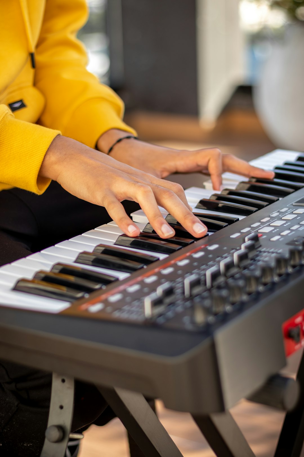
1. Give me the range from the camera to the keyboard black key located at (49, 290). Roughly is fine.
746 millimeters
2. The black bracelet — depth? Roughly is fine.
1153 millimeters
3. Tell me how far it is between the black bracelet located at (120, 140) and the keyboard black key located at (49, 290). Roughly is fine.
444 millimeters
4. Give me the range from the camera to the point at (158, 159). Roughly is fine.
1100 millimeters
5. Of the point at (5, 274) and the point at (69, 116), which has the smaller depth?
the point at (5, 274)
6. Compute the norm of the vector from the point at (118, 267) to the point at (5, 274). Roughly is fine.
105 millimeters
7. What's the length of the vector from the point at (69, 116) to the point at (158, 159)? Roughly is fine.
172 millimeters
